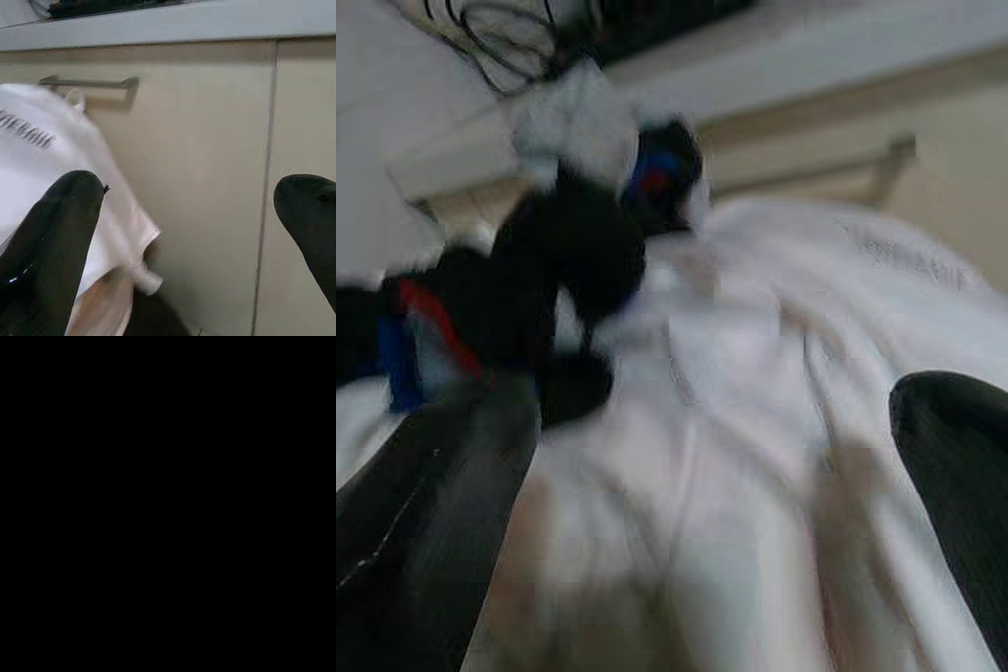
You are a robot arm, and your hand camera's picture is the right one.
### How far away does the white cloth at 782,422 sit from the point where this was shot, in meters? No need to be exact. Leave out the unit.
0.15

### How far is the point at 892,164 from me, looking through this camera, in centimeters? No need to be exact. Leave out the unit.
41

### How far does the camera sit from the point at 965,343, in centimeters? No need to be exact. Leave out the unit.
16

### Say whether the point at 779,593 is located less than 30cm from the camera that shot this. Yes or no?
yes

